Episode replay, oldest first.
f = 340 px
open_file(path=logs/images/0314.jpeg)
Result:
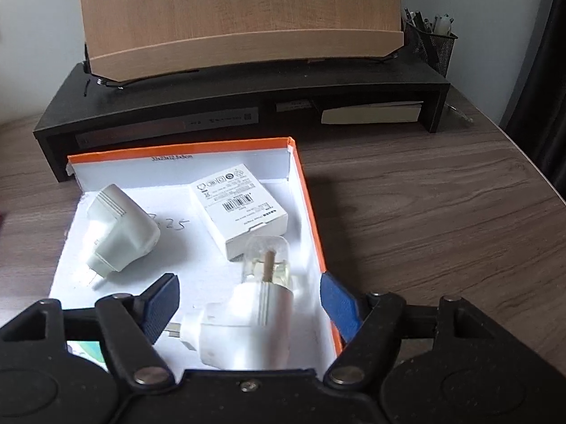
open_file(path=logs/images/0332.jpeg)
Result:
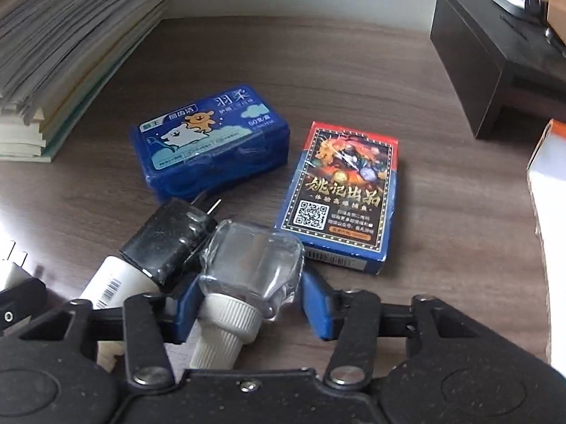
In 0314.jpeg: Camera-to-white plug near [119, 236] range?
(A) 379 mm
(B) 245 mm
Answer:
B
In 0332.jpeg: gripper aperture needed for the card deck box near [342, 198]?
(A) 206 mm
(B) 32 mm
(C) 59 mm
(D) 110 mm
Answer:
C
